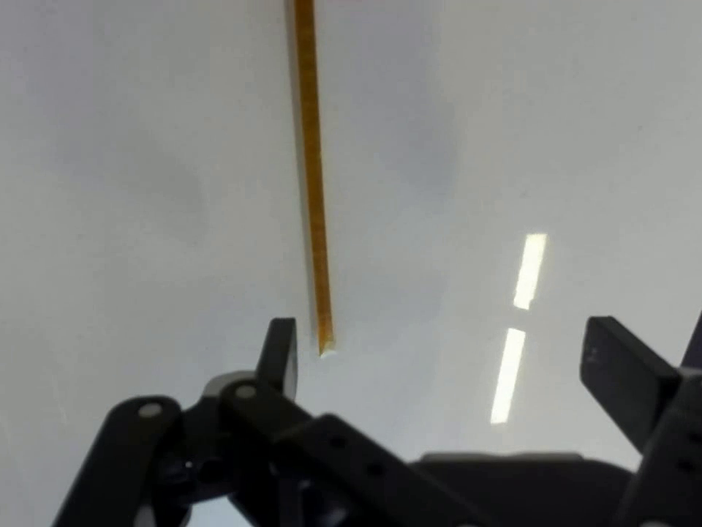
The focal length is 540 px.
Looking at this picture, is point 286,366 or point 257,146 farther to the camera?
point 257,146

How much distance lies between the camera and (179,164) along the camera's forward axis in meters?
0.17

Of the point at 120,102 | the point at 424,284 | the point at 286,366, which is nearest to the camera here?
the point at 286,366

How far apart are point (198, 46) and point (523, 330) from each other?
0.16 meters

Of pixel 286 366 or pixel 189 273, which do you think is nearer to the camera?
pixel 286 366

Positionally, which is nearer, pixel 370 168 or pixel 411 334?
pixel 370 168

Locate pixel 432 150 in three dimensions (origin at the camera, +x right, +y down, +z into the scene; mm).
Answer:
(27, -37, 178)

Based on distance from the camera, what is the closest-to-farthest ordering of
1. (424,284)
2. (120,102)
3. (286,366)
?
(286,366), (120,102), (424,284)

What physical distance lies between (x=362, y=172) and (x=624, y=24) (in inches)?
3.63

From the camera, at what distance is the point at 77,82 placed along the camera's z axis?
0.500 ft

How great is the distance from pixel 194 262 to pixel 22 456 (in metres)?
0.11

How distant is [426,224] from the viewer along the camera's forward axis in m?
0.19

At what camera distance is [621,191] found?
0.645ft

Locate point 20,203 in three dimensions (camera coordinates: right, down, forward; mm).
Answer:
(-103, -19, 166)

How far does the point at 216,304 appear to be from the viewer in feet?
0.64

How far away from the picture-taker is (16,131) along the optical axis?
0.512ft

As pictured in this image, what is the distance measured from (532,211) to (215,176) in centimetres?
11.2

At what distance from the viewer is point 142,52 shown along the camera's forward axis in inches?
5.96

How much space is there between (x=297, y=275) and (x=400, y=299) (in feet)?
0.14

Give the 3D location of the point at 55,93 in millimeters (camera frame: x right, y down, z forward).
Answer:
(-85, -49, 153)

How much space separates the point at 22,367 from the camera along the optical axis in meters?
0.19

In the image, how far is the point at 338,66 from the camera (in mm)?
161

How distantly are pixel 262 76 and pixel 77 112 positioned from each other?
0.06m
